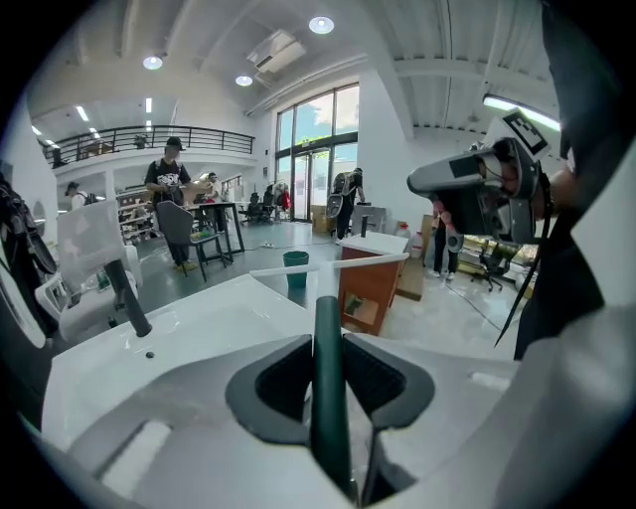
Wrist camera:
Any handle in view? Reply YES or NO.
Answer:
YES
